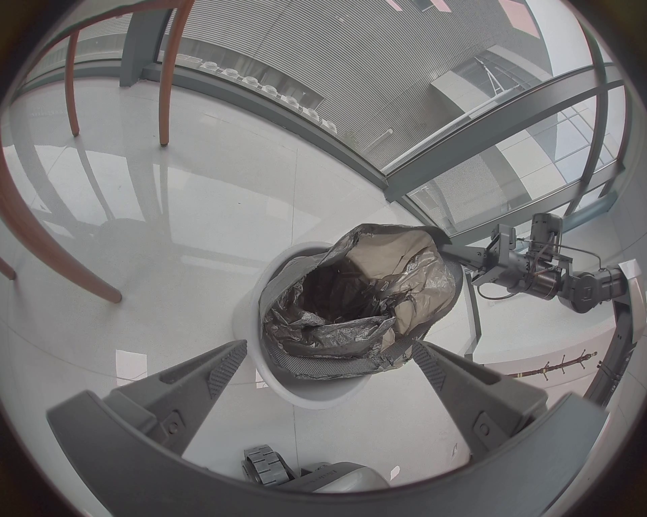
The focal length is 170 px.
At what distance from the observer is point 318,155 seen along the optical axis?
2.300 feet

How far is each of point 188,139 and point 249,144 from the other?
18.8cm

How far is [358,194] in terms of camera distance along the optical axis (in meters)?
0.81

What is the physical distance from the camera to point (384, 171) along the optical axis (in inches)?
35.20

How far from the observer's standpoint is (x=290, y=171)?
55.6 cm

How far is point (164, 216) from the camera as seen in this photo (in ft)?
0.94

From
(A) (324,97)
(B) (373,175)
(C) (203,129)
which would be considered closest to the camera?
(C) (203,129)

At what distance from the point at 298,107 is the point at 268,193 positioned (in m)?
0.46

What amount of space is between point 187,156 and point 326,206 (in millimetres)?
465

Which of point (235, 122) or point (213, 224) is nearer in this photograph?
point (213, 224)

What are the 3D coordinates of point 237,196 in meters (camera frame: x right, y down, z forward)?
(-0.225, -0.162, 0.409)

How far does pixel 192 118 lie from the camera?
35.6 centimetres

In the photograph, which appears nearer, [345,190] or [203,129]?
[203,129]

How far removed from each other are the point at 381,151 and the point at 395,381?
110.7cm

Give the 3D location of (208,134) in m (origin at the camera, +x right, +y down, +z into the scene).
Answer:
(-0.338, -0.363, 0.384)

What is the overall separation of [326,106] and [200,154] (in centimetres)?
55.1

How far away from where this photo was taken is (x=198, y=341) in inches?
10.94

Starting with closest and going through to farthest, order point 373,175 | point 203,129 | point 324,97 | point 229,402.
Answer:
point 229,402 < point 203,129 < point 324,97 < point 373,175

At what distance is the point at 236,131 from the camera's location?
451 mm

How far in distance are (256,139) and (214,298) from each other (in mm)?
513

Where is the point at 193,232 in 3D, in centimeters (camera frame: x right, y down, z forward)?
(-28.1, -5.8, 32.3)

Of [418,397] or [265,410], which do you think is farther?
[418,397]

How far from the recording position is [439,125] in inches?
24.66
